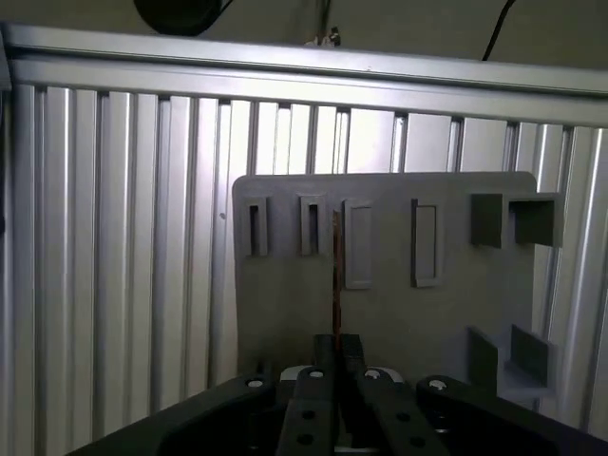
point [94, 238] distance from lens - 25 centimetres.
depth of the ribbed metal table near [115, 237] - 25 centimetres.
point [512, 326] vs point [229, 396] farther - Point [512, 326].
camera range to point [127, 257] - 25 centimetres.
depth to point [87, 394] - 26 centimetres.
